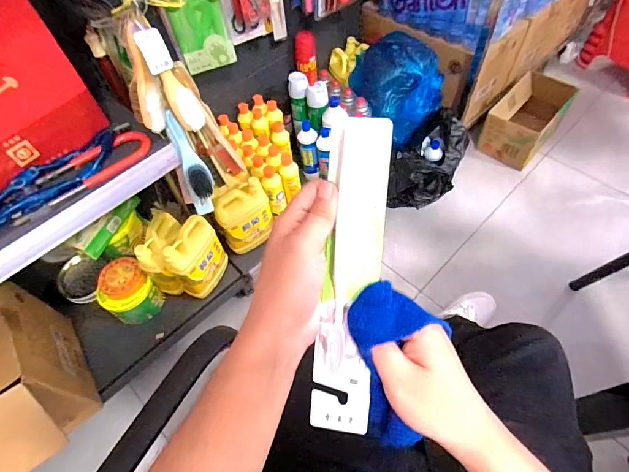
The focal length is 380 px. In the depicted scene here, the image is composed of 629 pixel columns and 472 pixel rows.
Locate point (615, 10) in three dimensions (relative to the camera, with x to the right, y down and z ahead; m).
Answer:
(1.177, -0.880, 1.472)

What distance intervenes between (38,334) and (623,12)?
2186mm

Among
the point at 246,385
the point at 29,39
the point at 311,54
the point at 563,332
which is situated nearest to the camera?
the point at 246,385

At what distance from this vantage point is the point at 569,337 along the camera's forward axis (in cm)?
101.0

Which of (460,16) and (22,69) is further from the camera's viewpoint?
(460,16)

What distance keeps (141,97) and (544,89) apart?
1.401 metres

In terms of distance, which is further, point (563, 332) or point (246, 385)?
point (563, 332)

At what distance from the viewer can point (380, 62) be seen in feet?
3.749

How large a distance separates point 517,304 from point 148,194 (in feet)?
3.658

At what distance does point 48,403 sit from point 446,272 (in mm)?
1067

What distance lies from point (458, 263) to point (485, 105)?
2.023 ft

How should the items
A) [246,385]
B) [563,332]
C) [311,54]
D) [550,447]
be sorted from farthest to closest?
[311,54]
[563,332]
[550,447]
[246,385]

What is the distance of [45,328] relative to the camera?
86.0 centimetres

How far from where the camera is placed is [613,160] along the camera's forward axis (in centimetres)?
150.7

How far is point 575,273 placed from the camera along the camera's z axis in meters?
1.170

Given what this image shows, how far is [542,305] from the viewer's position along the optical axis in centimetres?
112.0

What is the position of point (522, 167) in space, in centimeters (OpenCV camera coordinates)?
(75.2, -24.8, 136.6)

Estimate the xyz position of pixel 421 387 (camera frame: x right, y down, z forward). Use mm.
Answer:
(72, 103, 255)

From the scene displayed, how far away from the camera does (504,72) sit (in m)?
1.317

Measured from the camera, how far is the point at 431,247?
1.216 metres

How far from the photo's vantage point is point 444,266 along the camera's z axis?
3.915 ft

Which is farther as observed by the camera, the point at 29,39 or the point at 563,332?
the point at 563,332

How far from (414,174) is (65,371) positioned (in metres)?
1.040
